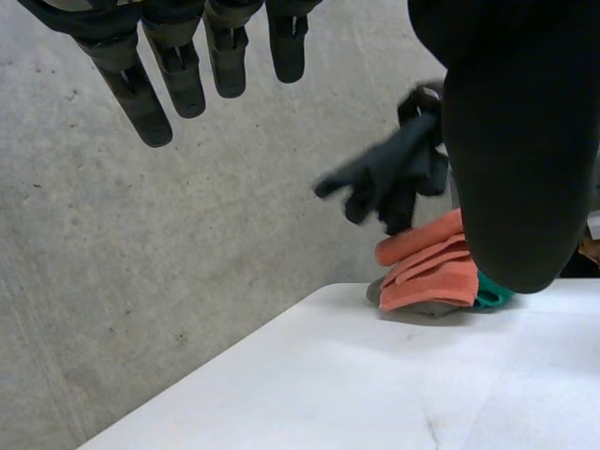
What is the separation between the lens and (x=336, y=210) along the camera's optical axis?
1.088 meters

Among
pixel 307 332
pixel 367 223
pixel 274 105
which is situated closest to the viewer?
pixel 307 332

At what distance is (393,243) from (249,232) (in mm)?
347

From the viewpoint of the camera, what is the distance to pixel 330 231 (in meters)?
1.063

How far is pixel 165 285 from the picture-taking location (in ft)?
2.370

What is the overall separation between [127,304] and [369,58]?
1.105 metres

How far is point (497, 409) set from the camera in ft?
1.319

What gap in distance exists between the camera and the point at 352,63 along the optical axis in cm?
121.3

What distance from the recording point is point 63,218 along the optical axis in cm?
61.5

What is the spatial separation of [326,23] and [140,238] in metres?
0.877

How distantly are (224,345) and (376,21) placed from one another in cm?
122.6

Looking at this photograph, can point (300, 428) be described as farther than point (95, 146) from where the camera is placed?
No

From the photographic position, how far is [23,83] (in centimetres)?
59.6

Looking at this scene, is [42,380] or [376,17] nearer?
[42,380]

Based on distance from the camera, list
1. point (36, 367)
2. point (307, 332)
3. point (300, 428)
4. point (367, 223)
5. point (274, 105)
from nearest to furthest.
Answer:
point (300, 428) → point (36, 367) → point (307, 332) → point (274, 105) → point (367, 223)

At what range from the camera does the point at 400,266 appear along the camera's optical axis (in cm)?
67.2

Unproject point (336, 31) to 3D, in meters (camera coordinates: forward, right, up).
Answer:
(1.163, 0.112, 0.626)

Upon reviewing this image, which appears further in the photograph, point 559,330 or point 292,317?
point 292,317

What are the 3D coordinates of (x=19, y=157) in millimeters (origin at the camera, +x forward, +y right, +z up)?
(583, -451, 114)

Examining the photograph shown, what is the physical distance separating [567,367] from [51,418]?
0.738 metres

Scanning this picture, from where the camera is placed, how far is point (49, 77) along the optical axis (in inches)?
24.44

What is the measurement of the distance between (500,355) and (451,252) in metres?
0.175

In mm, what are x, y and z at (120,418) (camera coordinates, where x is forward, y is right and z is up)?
(644, -318, -337)
